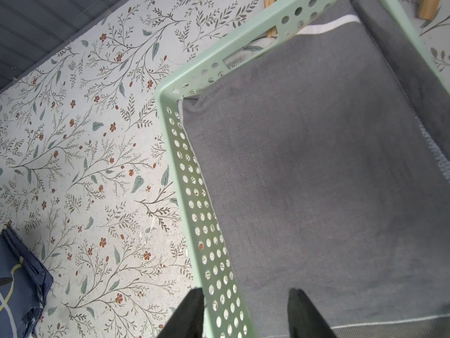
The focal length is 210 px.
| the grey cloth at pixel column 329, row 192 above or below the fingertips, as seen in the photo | Above. |
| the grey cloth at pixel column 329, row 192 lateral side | Right. |
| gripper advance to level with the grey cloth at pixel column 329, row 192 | 4 inches. |
